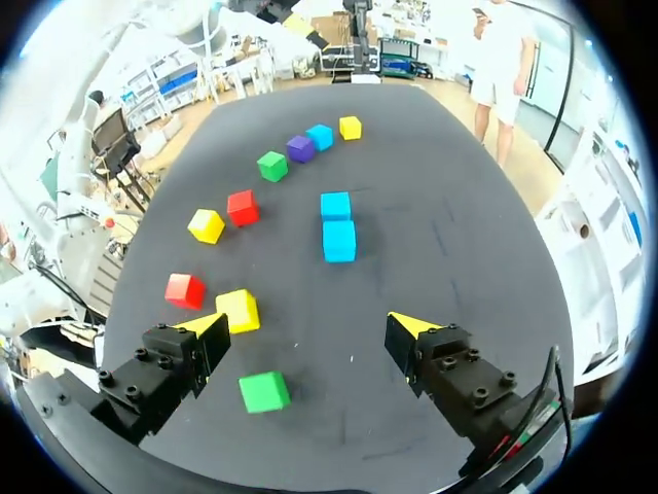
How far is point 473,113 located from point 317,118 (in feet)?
9.978

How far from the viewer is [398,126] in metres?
0.368

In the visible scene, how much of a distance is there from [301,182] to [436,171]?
0.683 ft

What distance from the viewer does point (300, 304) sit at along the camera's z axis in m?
0.202

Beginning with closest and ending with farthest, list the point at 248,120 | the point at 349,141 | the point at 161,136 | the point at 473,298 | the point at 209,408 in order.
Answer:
the point at 209,408 < the point at 473,298 < the point at 349,141 < the point at 248,120 < the point at 161,136

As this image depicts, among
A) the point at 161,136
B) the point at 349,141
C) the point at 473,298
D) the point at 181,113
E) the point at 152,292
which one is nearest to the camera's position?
the point at 473,298

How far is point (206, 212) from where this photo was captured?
24.3 cm

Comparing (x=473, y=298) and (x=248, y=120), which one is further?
(x=248, y=120)

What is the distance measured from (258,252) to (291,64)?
407.2cm

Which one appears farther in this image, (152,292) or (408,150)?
(408,150)

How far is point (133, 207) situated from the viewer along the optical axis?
1583 millimetres

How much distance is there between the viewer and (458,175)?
0.916 feet

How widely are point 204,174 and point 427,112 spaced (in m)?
0.509

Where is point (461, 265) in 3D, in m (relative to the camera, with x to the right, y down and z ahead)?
(0.163, 0.029, 0.202)

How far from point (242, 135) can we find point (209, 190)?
0.171m

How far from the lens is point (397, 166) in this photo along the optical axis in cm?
29.9

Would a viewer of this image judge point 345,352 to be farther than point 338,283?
No

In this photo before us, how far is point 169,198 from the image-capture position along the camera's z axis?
325 millimetres

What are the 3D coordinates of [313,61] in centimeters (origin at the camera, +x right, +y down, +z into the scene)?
(-2.6, -312.6, 286.9)

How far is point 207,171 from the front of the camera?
35.0 centimetres

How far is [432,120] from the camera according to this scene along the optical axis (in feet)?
1.249

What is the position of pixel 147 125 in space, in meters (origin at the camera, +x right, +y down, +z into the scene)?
(-3.674, -2.516, 3.216)

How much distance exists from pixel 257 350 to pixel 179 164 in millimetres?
418
